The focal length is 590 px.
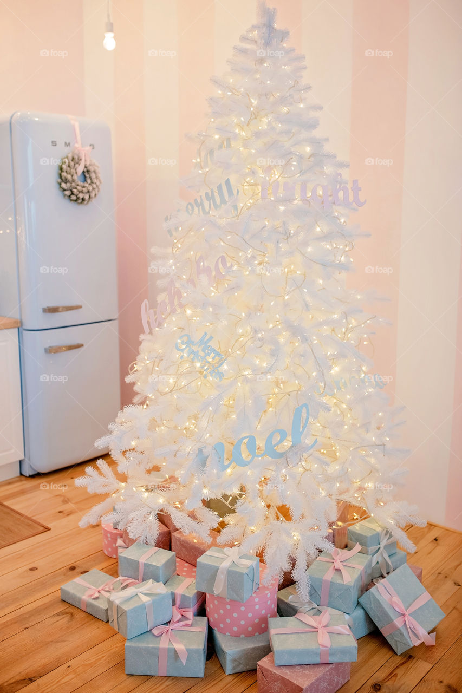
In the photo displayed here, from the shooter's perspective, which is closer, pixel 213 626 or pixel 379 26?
pixel 213 626

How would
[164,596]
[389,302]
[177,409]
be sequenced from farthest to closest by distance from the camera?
1. [389,302]
2. [177,409]
3. [164,596]

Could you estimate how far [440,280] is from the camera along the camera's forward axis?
251cm

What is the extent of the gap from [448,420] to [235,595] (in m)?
1.32

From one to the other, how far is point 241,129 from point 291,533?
1.41m

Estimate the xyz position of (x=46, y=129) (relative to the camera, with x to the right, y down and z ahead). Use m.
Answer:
(-0.88, -1.04, 2.80)

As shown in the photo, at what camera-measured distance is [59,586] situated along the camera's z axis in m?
2.10

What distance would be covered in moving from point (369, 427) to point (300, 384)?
0.34 metres

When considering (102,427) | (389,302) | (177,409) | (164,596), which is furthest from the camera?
(102,427)

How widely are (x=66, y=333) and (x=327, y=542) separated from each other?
179cm

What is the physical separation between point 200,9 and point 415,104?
136cm

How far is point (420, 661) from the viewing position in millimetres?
1741

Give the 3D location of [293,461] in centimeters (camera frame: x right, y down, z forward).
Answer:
(20, 37, 189)

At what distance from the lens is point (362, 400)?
2135mm

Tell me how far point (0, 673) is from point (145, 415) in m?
0.88

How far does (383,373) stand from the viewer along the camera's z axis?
272 centimetres

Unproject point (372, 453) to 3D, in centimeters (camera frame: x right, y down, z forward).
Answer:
(51, 39, 212)

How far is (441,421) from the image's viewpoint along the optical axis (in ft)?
8.41

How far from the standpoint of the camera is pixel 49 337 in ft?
9.77

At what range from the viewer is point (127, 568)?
194cm

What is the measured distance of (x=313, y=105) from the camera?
211 cm

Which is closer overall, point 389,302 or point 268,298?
point 268,298

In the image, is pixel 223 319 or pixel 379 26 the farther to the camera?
pixel 379 26
